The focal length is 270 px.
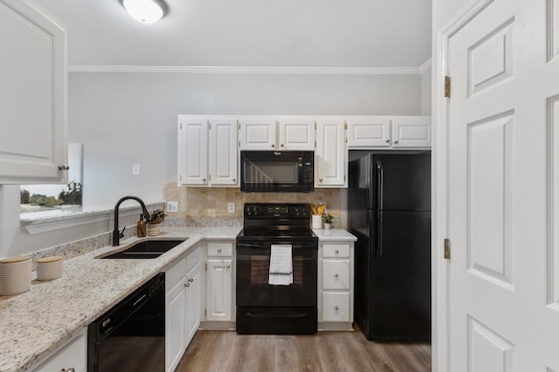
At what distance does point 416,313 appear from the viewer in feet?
7.52

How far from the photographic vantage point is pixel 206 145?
2717mm

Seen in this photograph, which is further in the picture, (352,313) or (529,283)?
(352,313)

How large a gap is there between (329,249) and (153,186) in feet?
6.93

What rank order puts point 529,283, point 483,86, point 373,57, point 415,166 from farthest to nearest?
point 373,57, point 415,166, point 483,86, point 529,283

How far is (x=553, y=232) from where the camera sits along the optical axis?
0.72 metres

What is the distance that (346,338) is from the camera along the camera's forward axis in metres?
2.35

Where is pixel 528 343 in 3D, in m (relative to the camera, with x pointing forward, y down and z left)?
(0.77, 0.46, -0.73)

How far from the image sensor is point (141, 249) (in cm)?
213

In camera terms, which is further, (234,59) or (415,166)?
(234,59)

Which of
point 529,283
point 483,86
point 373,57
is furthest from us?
point 373,57

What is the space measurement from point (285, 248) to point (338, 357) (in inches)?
37.2

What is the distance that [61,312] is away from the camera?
90 cm

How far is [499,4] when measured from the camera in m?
0.90

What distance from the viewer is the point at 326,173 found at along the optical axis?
8.98ft

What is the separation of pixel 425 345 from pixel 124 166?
354 cm

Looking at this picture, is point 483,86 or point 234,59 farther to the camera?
point 234,59

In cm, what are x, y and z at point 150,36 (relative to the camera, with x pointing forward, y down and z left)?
(249, -138, 120)

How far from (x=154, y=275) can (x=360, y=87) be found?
113 inches

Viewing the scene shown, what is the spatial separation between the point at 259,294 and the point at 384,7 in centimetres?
257

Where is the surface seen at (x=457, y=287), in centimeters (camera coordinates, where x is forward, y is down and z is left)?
(108, 41, -73)

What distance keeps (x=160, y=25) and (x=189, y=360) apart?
9.09ft

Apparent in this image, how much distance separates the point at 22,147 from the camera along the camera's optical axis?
1.01 metres
